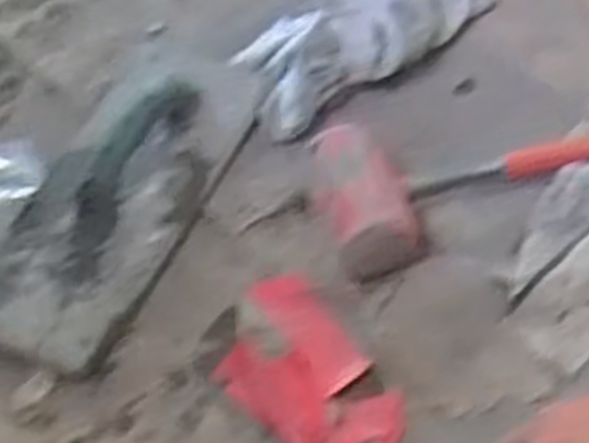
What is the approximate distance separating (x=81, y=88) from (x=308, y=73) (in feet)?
0.754

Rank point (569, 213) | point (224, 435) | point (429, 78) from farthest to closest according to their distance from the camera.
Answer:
point (429, 78), point (569, 213), point (224, 435)

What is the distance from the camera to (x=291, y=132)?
1062 mm

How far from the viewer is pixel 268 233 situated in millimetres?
1015

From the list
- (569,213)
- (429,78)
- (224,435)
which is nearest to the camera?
(224,435)

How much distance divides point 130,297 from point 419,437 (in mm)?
274

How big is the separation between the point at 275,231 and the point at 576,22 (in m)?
0.395

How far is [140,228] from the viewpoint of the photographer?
100.5cm

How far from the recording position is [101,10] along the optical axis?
1.206 m

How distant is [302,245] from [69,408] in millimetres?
236

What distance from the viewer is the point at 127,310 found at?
38.17 inches

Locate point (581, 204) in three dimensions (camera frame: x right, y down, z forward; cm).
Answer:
(24.6, -1.4, 98.0)

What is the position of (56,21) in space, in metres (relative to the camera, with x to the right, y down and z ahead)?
(-0.245, -0.206, 1.207)

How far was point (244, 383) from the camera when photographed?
0.907m

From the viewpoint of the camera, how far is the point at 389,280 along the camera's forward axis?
948mm

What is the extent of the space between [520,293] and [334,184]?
179 millimetres

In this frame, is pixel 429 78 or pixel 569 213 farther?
pixel 429 78

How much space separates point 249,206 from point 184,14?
0.272 metres

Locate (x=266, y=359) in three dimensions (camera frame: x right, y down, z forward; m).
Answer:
(-0.022, 0.109, 0.913)

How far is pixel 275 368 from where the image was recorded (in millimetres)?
910

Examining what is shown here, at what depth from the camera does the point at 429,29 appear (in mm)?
1109

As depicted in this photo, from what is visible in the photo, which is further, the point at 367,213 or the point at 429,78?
the point at 429,78
